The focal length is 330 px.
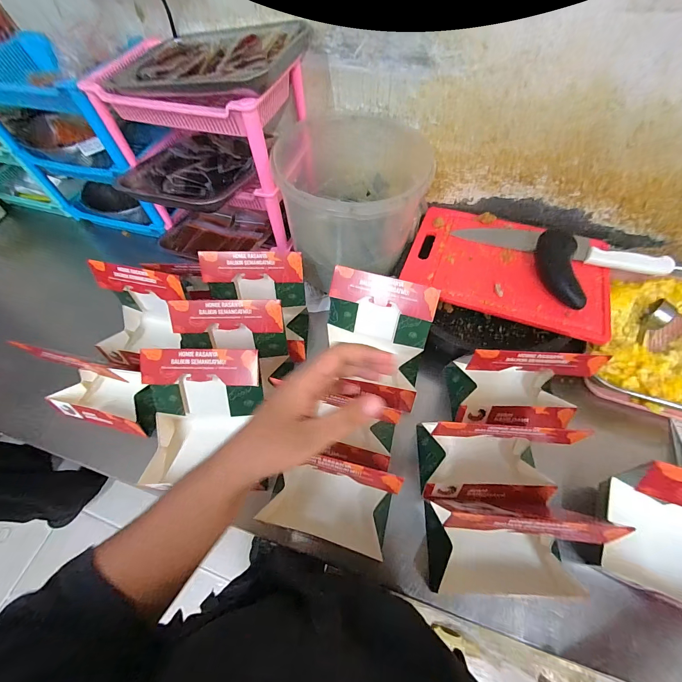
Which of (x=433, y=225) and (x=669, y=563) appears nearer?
(x=669, y=563)

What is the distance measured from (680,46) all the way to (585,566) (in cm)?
66.0

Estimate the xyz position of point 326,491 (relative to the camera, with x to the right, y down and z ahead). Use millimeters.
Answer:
(-23, 229, 495)

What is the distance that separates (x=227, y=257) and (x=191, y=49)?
36.4 centimetres

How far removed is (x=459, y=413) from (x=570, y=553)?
0.721 feet

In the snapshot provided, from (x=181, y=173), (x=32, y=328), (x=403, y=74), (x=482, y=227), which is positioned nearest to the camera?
(x=403, y=74)

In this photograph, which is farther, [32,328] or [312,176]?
[32,328]

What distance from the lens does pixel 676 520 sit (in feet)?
1.431

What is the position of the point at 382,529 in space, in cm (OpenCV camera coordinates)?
(5.9, 27.1, 46.8)

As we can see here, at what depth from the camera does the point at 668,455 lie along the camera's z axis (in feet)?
1.585

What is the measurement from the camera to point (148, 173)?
58.3 centimetres

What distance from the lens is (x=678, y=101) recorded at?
438 millimetres

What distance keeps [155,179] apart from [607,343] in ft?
2.696

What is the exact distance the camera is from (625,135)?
1.600 feet

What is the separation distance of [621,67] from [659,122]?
10.1 centimetres

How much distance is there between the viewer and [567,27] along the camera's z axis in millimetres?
417

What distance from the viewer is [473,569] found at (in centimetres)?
44.0

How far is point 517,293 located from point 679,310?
11.41 inches

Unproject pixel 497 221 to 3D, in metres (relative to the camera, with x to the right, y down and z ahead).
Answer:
(0.310, -0.237, 0.645)

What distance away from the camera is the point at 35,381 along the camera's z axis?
101.8cm

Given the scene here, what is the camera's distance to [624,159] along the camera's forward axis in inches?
20.19

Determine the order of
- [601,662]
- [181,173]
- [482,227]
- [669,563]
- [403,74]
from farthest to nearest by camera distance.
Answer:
[482,227]
[181,173]
[403,74]
[669,563]
[601,662]

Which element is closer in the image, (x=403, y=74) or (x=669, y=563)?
(x=669, y=563)
